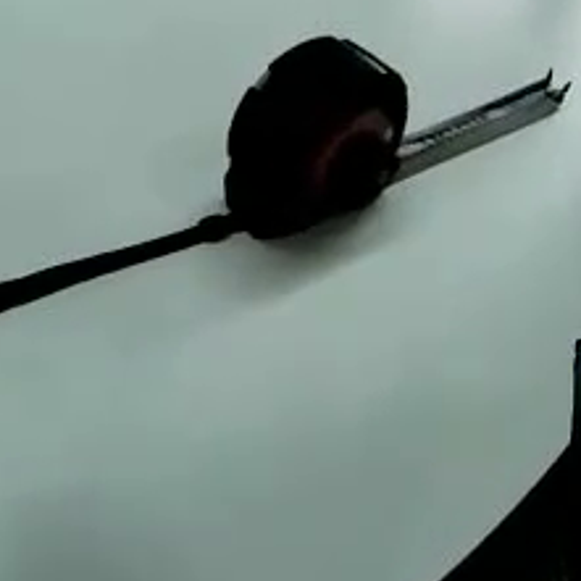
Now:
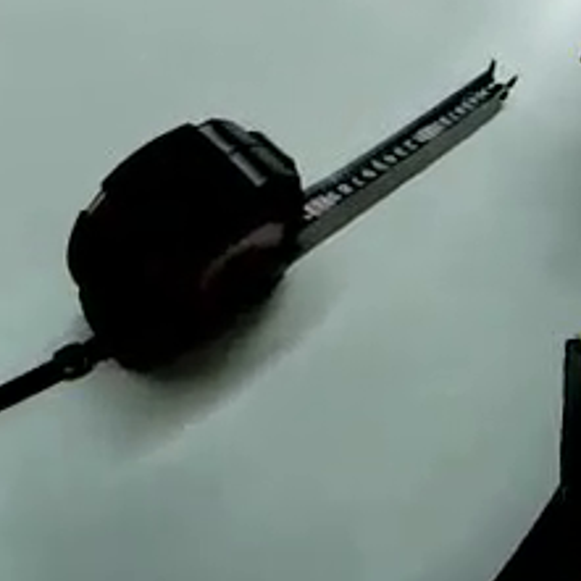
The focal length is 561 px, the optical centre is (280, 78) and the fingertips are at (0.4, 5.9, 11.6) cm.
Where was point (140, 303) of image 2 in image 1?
[269, 183]
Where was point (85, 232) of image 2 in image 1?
[240, 115]
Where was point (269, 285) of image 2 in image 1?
[371, 194]
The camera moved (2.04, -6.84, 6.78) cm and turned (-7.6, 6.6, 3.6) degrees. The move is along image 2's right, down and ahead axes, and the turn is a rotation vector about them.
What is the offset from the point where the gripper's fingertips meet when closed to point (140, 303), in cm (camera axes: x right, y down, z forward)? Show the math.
Same point in image 1: (269, 183)
Lens distortion: too large to triangulate
Estimated depth ≈ 16.3 cm
Right of the camera ≈ -4.4 cm
Down from the camera ≈ 7.1 cm
Offset = (right, down, depth) - fingertips = (-4.4, 7.1, 16.3) - (0.4, 5.9, 11.6) = (-4.8, 1.2, 4.7) cm
Between the fingers? no
